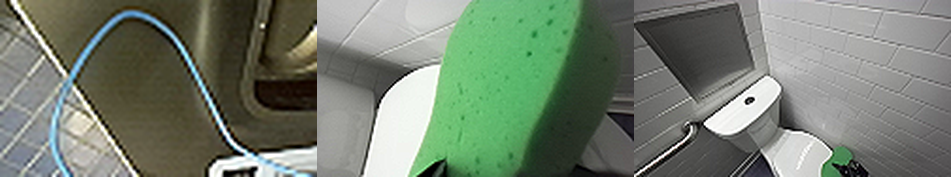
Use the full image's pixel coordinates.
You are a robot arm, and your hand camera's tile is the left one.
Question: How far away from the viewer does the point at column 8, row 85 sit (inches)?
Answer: Maybe 22.2 inches.

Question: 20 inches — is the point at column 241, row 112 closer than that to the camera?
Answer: Yes

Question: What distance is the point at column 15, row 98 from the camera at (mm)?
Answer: 577 millimeters or so.

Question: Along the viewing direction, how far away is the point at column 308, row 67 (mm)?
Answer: About 220 millimeters.

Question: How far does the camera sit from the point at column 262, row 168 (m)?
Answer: The depth is 0.312 meters.

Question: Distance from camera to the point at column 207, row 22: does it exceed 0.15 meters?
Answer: Yes

